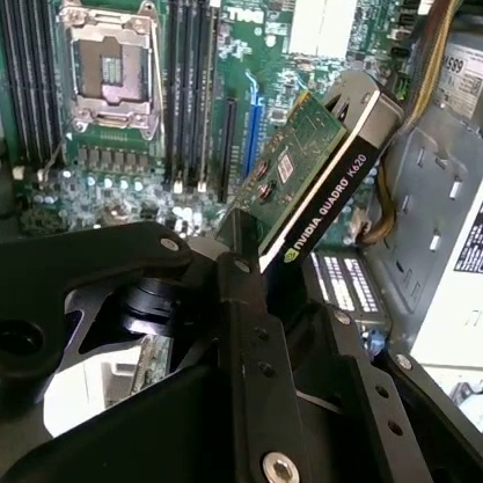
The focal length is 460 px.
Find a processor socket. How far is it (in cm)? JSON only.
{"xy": [114, 51], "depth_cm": 34.9}
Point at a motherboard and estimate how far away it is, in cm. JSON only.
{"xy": [145, 97], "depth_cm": 36.7}
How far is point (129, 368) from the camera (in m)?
0.51
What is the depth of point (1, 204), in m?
0.39
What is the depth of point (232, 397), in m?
0.07
